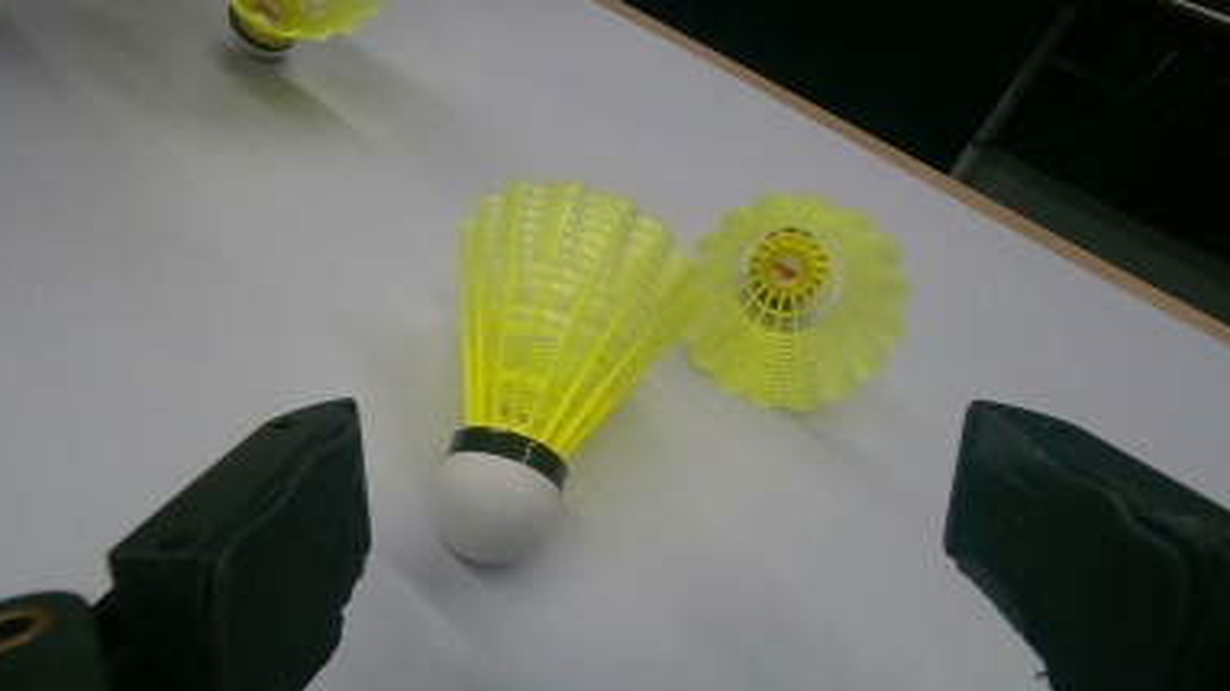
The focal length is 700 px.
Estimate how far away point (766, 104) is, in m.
0.428
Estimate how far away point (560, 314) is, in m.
0.159
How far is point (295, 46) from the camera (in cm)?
31.1
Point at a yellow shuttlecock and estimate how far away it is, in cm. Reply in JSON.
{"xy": [576, 276], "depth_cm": 16.1}
